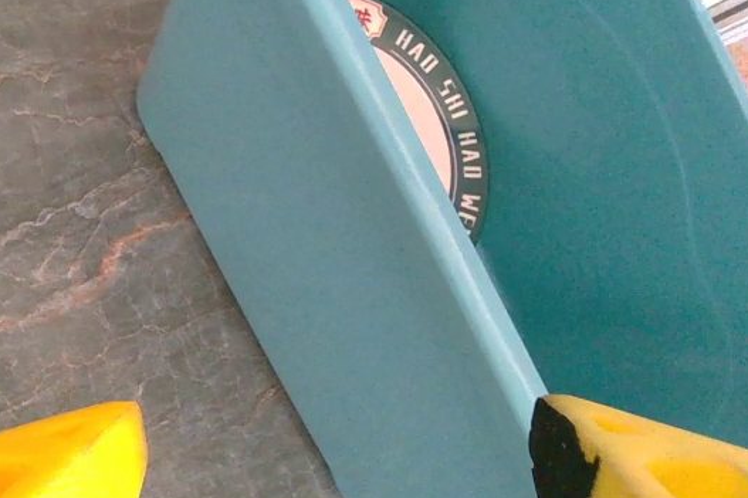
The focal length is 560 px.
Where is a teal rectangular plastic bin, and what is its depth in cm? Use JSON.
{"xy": [628, 267], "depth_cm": 32.7}
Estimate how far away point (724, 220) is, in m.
0.281
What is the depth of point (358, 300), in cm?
19.2
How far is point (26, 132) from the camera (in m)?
0.263
